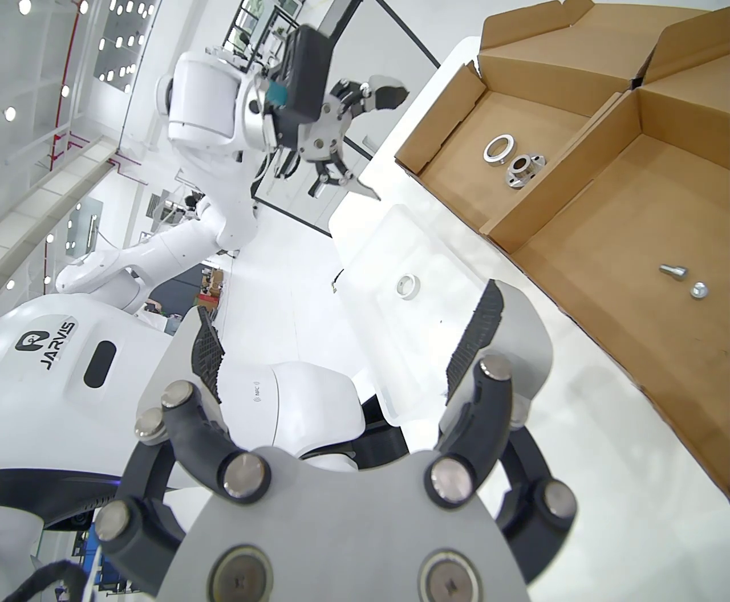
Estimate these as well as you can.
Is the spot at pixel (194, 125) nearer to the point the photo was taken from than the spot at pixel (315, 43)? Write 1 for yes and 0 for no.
0
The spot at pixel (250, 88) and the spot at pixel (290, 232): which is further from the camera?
The spot at pixel (290, 232).
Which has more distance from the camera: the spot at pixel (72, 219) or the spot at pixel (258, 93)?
The spot at pixel (72, 219).
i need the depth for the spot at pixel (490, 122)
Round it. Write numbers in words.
Forty-eight centimetres.
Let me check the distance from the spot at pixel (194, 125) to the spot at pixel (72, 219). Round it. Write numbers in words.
Six hundred ninety-three centimetres.
